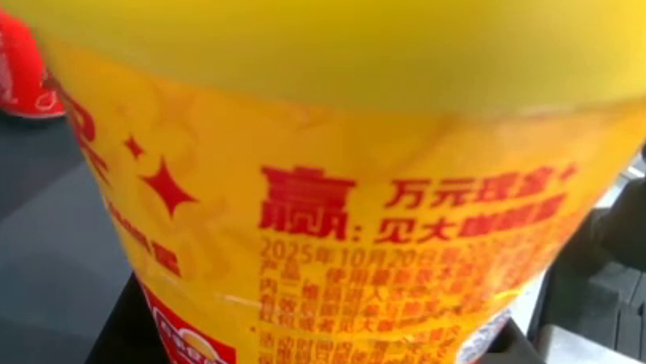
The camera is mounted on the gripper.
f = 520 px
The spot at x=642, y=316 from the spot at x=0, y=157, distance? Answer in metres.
0.508
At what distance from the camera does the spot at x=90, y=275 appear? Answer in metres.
0.261
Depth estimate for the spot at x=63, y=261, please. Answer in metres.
0.260
